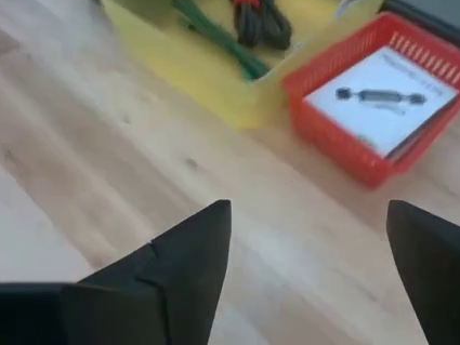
Question: Is the red basket's width under 21 centimetres? (yes/no)
Answer: yes

Question: Tell me how far into the scene the red basket sits, measured from the camera. I need it in cm.
Answer: 31.6

